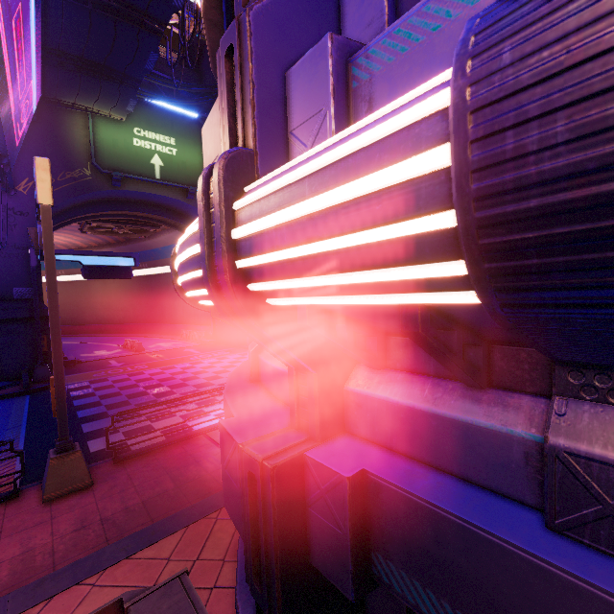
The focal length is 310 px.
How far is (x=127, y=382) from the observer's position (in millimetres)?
16422

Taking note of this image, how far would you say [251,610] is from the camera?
329 centimetres

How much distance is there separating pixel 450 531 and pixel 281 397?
1825 mm

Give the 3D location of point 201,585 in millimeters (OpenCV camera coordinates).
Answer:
(-1488, 3947, 4348)

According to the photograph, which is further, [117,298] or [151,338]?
[117,298]

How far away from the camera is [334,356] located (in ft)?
7.34

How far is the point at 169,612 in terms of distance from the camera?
80.3 inches

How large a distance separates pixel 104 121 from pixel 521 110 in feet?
87.0

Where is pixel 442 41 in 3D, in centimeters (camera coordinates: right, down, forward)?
(59, -115, 134)

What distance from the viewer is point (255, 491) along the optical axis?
2098 millimetres

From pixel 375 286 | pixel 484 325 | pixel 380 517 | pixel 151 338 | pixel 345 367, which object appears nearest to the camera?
pixel 375 286

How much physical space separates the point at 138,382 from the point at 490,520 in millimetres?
18107

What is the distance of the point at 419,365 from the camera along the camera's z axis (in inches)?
78.9

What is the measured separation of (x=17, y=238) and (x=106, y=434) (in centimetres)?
1717

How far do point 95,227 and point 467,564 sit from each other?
3525 cm

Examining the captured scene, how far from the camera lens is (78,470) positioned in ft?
22.2

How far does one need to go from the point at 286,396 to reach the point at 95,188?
78.1ft

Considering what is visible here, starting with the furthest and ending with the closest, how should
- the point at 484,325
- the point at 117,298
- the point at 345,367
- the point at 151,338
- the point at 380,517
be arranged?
the point at 117,298
the point at 151,338
the point at 345,367
the point at 380,517
the point at 484,325

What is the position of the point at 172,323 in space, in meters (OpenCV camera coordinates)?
(-16.59, 2.07, 37.78)

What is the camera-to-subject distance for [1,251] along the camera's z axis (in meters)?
17.4

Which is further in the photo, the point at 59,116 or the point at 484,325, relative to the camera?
the point at 59,116

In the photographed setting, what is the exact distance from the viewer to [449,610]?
58.0 inches

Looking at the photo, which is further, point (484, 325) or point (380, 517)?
point (380, 517)
